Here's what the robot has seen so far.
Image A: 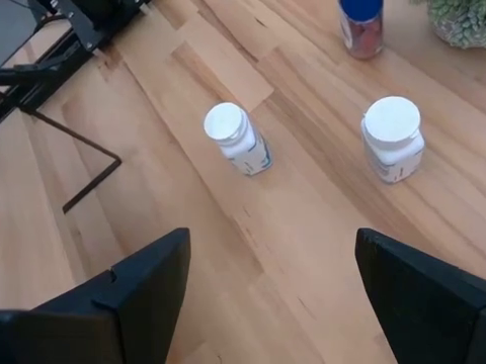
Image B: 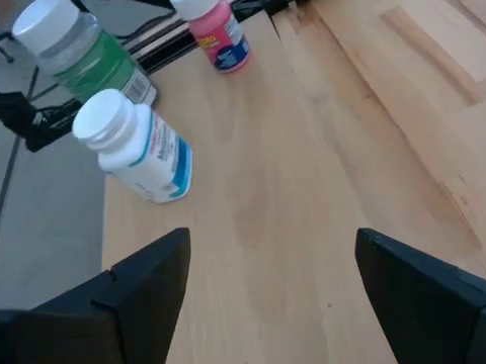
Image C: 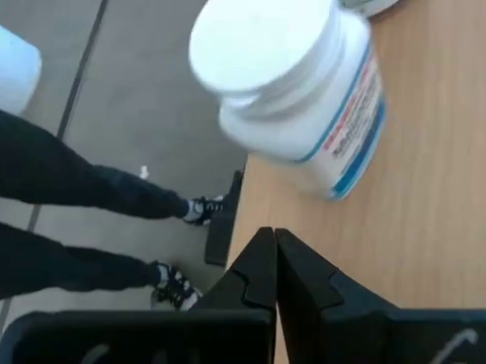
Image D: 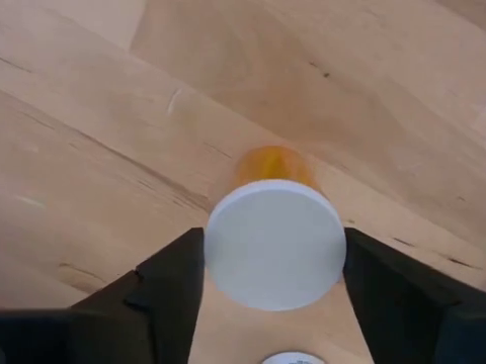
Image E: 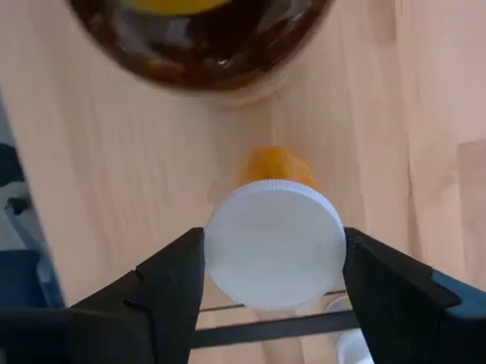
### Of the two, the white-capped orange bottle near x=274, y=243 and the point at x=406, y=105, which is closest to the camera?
The white-capped orange bottle near x=274, y=243

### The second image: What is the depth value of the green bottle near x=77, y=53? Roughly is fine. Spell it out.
Two hundred thirty-seven millimetres

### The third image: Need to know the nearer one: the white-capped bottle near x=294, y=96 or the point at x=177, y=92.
The white-capped bottle near x=294, y=96

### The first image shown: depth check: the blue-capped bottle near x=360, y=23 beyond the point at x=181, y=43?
No

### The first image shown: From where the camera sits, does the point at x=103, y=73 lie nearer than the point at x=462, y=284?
No

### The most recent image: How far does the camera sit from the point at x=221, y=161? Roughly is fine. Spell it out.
One hundred eighty-five millimetres

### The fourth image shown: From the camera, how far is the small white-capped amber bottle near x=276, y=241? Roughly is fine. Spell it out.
Ninety-seven millimetres

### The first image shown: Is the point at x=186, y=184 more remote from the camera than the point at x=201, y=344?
Yes

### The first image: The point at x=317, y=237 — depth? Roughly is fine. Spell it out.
Three hundred twenty-three millimetres

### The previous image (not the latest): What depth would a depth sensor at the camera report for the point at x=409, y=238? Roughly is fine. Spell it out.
One hundred sixty-seven millimetres

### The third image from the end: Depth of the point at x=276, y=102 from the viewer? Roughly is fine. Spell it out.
Eighty-five millimetres

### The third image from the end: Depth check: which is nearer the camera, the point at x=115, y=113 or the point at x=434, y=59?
The point at x=434, y=59

